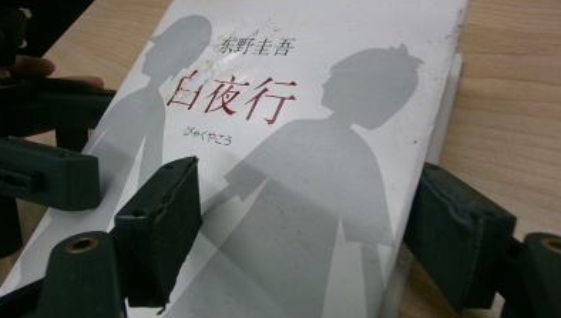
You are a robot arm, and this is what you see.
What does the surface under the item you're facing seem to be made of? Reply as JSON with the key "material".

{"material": "wood"}

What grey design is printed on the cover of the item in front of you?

Silhouettes of two people

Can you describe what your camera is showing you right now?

I see a white book with grey silhouettes and red and black East Asian characters on its cover, resting on a light wood-grain surface. Dark gripper fingers are visible on both sides of it.

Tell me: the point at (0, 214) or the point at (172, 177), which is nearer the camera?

Closer: the point at (172, 177)

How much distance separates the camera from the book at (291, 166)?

Its depth is about 8.9 cm.

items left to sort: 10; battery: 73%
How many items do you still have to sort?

10 items

